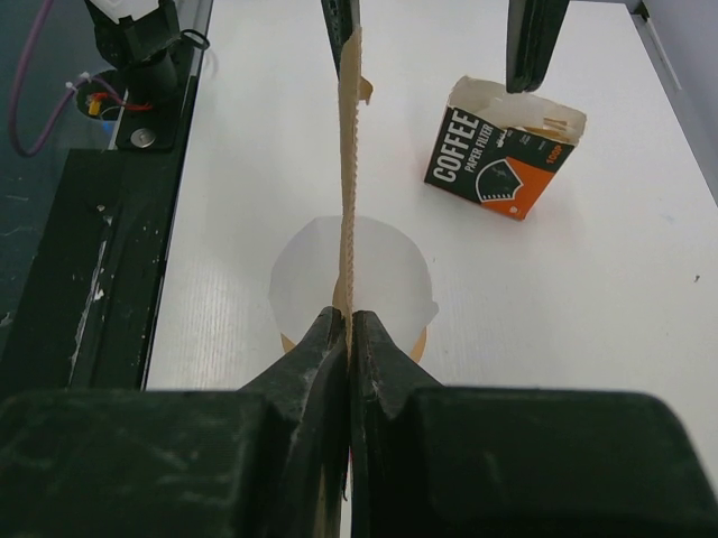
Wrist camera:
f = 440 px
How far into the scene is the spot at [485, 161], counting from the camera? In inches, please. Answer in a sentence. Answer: Along the camera's viewing axis, the spot at [485, 161] is 19.3 in out.
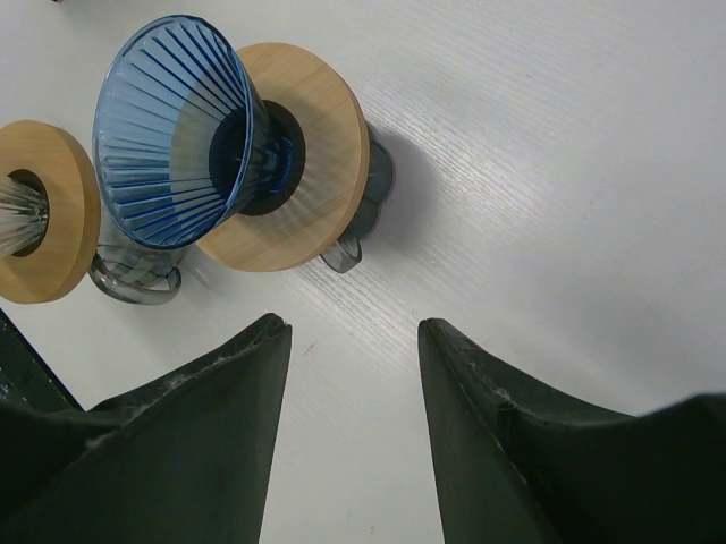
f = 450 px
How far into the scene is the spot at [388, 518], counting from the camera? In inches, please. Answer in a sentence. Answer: Along the camera's viewing axis, the spot at [388, 518] is 12.3 in out.
